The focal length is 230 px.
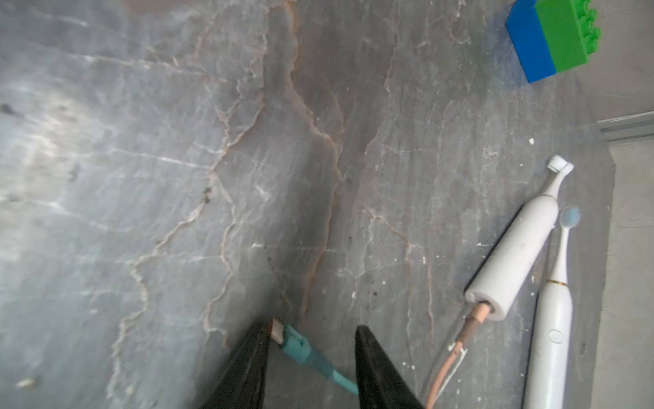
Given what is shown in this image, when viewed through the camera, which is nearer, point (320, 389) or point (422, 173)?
point (320, 389)

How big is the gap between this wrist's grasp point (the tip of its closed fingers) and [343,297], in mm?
25

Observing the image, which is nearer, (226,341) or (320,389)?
(226,341)

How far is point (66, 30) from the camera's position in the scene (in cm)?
6.6

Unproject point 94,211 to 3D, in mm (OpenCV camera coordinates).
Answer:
(-67, 2, 69)

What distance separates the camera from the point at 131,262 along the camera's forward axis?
7.4 cm

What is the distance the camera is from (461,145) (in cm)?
16.5

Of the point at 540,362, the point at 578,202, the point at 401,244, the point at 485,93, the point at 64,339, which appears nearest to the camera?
the point at 64,339

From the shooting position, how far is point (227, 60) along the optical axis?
8.8cm

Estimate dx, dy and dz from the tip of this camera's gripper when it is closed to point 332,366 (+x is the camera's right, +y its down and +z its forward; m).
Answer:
(0.008, 0.023, 0.017)

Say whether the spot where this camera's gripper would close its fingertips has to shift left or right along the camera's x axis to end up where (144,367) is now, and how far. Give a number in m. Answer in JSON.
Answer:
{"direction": "left", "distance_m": 0.057}

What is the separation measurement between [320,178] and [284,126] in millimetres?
27

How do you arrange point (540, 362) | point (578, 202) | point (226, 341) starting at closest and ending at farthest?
1. point (226, 341)
2. point (540, 362)
3. point (578, 202)

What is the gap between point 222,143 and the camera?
87mm

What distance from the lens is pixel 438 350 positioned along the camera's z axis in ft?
0.503

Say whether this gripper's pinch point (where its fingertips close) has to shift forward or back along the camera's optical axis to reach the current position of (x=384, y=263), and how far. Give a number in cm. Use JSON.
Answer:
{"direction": "forward", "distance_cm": 3.3}

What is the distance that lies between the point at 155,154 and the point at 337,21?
0.329 feet

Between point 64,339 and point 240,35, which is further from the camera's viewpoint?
point 240,35

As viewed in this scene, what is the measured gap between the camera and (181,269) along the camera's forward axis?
8.1cm

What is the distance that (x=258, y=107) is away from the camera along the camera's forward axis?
3.67 inches

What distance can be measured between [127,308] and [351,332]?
95 millimetres

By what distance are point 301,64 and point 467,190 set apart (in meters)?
0.146

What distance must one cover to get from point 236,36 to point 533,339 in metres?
0.333

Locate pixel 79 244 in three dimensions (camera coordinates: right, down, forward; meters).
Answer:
(-0.070, 0.011, 0.068)

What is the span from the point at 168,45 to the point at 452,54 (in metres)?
0.175

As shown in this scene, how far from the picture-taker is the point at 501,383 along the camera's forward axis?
19.7cm

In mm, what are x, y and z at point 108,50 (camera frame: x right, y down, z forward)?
(-64, -45, 71)
